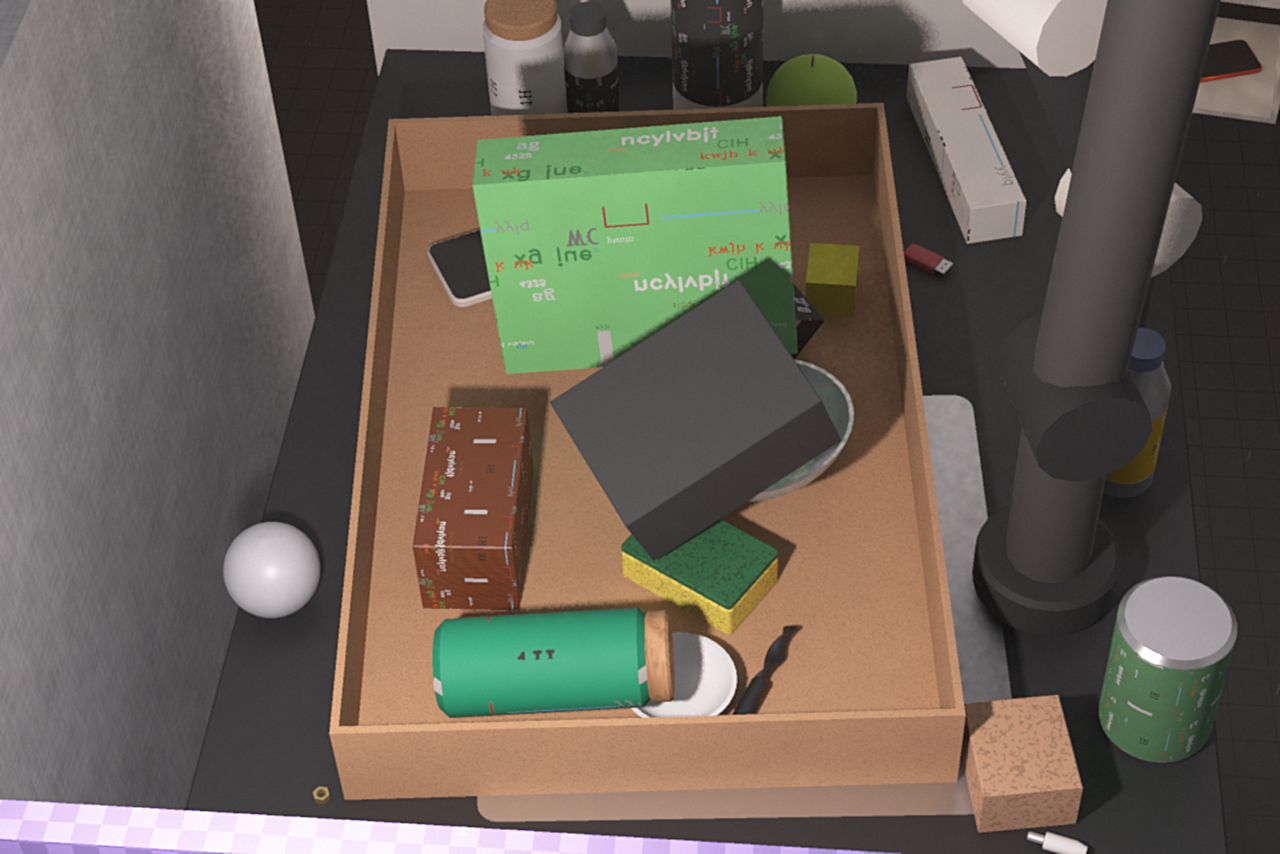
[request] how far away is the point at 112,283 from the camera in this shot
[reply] 5.4 feet
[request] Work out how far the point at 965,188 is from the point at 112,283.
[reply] 2.2 feet
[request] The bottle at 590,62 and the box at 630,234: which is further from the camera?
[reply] The bottle
